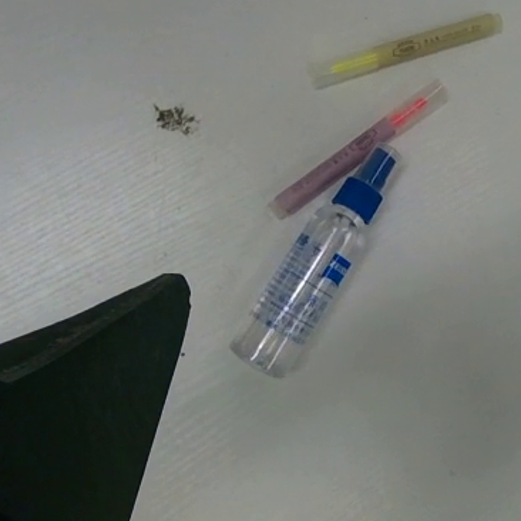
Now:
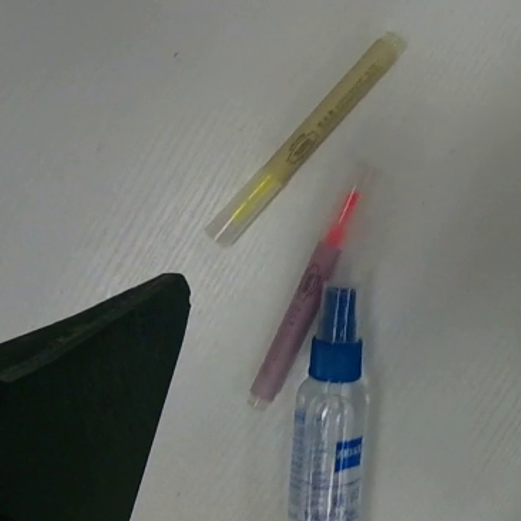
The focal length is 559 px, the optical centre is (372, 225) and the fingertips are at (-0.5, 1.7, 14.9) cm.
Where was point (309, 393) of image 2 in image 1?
[324, 215]
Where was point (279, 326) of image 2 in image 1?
[325, 160]
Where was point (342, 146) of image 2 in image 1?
[426, 69]
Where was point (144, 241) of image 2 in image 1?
[260, 50]
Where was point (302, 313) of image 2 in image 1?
[347, 159]
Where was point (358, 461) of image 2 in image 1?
[338, 282]
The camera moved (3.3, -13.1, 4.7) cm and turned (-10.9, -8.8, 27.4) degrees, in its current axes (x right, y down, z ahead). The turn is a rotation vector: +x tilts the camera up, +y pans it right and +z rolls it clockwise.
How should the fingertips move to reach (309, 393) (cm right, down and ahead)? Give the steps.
In image 1: (324, 215)
Lens distortion: small
With the camera's turn undone = (324, 215) rotated by (10.9, 8.8, -27.4) degrees = (382, 114)
Parallax in y = 114 - 393 = -279 px
Pixels from centre = 114 - 225 = -111 px
Depth = (focal length · move down - pixels from centre · move ahead) / parallax = (559 · (-13.1) - (-111) · 4.7) / (-279) = (-7322.9 - (-521.7)) / (-279) = -6801.2 / (-279) = 24.4 cm
Right of the camera = (x - centre x) · depth / focal length = (309 - 372) · 24.4 / 559 = -2.7 cm
Down from the camera = (y - centre y) · depth / focal length = (393 - 225) · 24.4 / 559 = 7.3 cm
From the fingertips = (right, down, depth) - fingertips = (-2.7, 7.3, 24.4) - (-0.5, 1.7, 14.9) = (-2.2, 5.6, 9.5) cm
Would closing now pinch that exact spot? no
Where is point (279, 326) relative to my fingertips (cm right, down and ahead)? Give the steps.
In image 1: (325, 160)
Lens distortion: small
With the camera's turn undone = (325, 160) rotated by (10.9, 8.8, -27.4) degrees = (357, 63)
Parallax in y = 63 - 326 = -263 px
Pixels from centre = 63 - 225 = -162 px
Depth = (focal length · move down - pixels from centre · move ahead) / parallax = (559 · (-13.1) - (-162) · 4.7) / (-263) = (-7322.9 - (-761.4)) / (-263) = -6561.5 / (-263) = 24.9 cm
Right of the camera = (x - centre x) · depth / focal length = (279 - 372) · 24.9 / 559 = -4.1 cm
Down from the camera = (y - centre y) · depth / focal length = (326 - 225) · 24.9 / 559 = 4.5 cm
From the fingertips = (right, down, depth) - fingertips = (-4.1, 4.5, 24.9) - (-0.5, 1.7, 14.9) = (-3.6, 2.8, 10.0) cm
Would closing now pinch that exact spot? no
